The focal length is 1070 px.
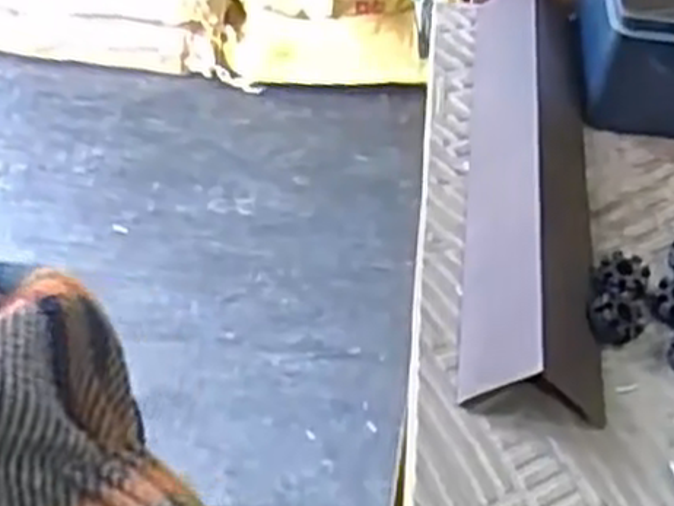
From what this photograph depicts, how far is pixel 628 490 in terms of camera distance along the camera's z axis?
349mm

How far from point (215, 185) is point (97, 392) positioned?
1.392 m

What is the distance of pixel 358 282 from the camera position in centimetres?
156.2

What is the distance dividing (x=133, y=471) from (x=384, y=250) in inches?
51.76

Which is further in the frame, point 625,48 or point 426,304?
point 625,48

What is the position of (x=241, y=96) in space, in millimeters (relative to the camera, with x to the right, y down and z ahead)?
(-170, -279, 1891)

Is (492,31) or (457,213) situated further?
(492,31)

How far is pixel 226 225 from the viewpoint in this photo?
162.1 cm

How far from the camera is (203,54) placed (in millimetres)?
1884

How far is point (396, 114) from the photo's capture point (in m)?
1.878

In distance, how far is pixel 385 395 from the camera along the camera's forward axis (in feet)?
4.576

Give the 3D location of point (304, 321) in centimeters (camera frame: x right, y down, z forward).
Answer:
(-4.3, 9.0, 146.7)

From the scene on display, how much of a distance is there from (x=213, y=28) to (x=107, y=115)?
0.791 feet

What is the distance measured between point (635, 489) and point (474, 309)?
0.084 m

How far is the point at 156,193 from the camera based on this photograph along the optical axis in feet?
5.500

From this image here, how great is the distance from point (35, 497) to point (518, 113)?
0.276 metres

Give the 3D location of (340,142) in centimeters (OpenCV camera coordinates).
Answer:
(0.7, -18.7, 178.6)

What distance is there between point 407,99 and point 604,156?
1473 millimetres

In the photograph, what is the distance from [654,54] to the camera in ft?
1.630

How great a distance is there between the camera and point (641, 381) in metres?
0.380
